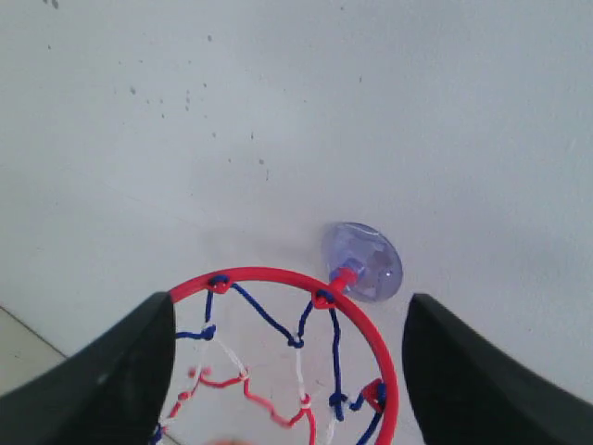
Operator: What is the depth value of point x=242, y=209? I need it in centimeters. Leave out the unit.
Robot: 23.5
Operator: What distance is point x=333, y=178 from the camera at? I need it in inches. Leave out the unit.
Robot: 7.9
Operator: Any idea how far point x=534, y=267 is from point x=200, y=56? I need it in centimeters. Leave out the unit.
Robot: 16.9
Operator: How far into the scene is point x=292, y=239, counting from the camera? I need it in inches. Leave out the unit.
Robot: 8.8
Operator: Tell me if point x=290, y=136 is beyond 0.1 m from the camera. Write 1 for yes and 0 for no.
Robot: 1
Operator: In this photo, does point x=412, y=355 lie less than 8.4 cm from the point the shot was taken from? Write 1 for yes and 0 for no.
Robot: 0
